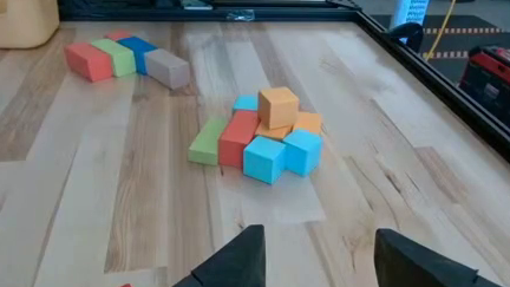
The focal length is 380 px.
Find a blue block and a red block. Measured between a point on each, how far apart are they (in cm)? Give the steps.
Blue block: pixel (263, 151), depth ≈ 34.6 cm
Red block: pixel (237, 135), depth ≈ 36.2 cm
Offset across the image ≈ 3.0 cm
Depth offset = 36.2 - 34.6 = 1.6 cm
Straight-line distance = √(offset across the image² + depth offset²) = √(3.0² + 1.6²) = 3.4 cm
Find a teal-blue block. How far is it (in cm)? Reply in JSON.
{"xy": [141, 46], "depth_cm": 51.6}
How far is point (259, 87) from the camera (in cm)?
51.1
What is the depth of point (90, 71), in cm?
47.5
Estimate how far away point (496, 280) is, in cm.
29.2
